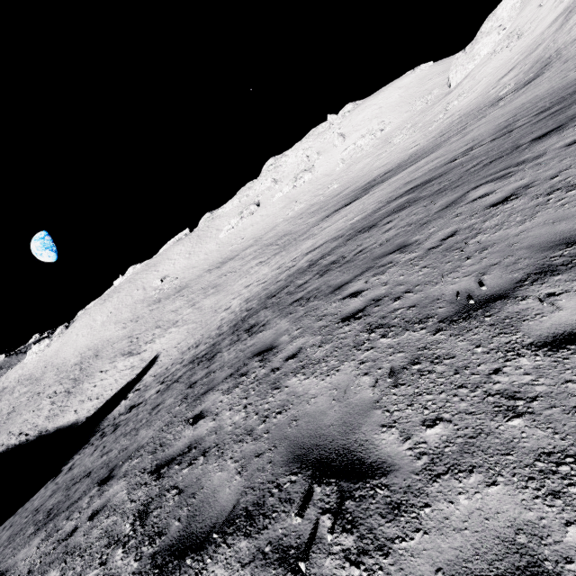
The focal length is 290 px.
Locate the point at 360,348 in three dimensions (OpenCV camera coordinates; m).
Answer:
(1.06, 0.88, 4.20)

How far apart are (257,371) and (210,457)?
1945mm

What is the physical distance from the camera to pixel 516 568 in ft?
4.91

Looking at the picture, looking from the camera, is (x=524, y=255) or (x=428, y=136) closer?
(x=524, y=255)

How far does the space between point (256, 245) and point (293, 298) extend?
42.3 metres

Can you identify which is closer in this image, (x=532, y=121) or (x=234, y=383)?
(x=234, y=383)

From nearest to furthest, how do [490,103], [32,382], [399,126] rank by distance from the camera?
1. [490,103]
2. [399,126]
3. [32,382]

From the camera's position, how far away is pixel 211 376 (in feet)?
26.2

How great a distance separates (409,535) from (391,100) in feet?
249

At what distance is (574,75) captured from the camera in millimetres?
17828

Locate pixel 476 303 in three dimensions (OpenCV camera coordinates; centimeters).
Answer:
(234, 20, 357)

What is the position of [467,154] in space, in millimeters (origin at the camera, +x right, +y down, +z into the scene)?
(8675, -6457, 13914)

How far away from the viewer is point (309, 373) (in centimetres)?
448

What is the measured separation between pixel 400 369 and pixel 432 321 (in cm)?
91

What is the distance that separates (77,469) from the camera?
10.6 metres

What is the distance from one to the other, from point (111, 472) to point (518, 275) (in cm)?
828

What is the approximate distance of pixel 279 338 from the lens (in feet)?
22.1

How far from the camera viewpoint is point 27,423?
114 ft

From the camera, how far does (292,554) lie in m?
2.17

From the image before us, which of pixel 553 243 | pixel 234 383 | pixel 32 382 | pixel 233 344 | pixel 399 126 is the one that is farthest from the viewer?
pixel 32 382

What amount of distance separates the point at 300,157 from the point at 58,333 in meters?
77.6

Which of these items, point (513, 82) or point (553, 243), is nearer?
point (553, 243)

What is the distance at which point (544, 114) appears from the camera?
39.4ft
